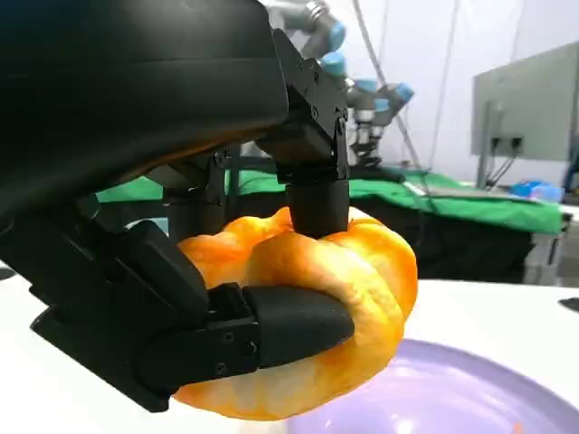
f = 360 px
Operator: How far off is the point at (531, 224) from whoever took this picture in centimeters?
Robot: Estimated at 84 centimeters.
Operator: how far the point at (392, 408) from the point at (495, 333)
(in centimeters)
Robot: They're about 22 centimeters apart.
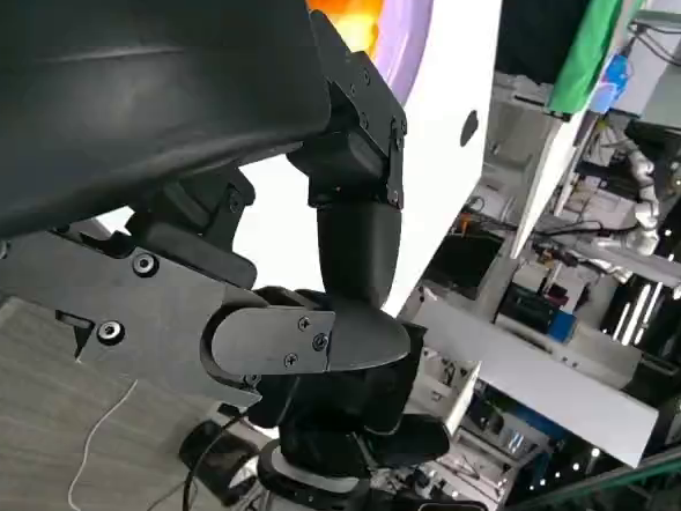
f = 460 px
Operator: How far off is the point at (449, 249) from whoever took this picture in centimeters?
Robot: Estimated at 295 centimeters.
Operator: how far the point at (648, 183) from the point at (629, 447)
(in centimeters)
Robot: They're about 181 centimeters apart.
